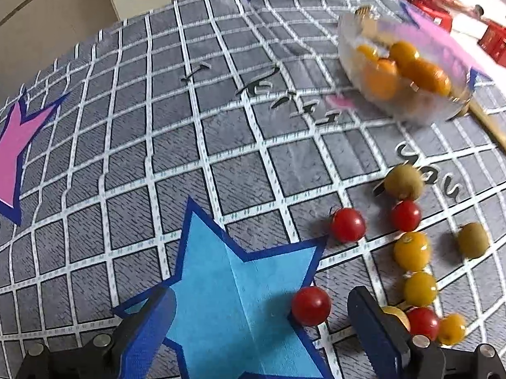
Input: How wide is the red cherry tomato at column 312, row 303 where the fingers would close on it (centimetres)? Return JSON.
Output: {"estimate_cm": 2.0}
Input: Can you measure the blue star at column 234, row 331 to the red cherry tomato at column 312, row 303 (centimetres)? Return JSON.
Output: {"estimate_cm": 4.6}
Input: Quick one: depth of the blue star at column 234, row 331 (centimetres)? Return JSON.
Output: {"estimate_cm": 13.0}
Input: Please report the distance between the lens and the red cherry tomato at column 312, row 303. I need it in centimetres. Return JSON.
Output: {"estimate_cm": 12.0}
